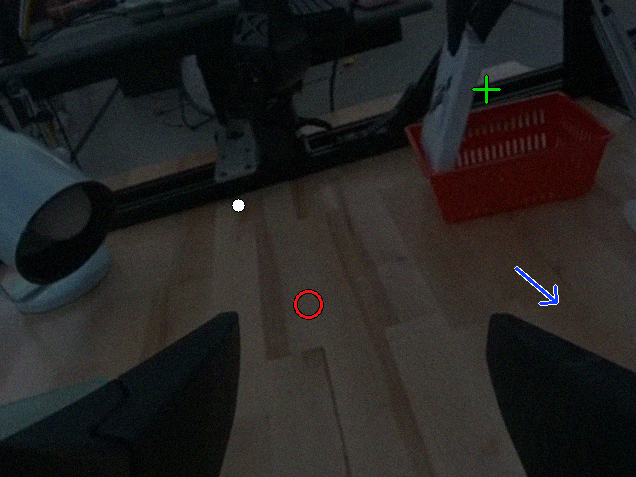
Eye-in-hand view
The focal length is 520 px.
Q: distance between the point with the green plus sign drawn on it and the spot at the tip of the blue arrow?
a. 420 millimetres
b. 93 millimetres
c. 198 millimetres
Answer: a
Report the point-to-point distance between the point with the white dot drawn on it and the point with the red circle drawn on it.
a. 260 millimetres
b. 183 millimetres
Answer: a
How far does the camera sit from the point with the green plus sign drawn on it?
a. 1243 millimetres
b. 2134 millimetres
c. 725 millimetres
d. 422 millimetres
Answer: c
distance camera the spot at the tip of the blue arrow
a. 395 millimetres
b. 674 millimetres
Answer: a
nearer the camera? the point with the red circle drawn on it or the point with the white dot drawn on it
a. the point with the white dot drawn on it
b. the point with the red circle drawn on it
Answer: b
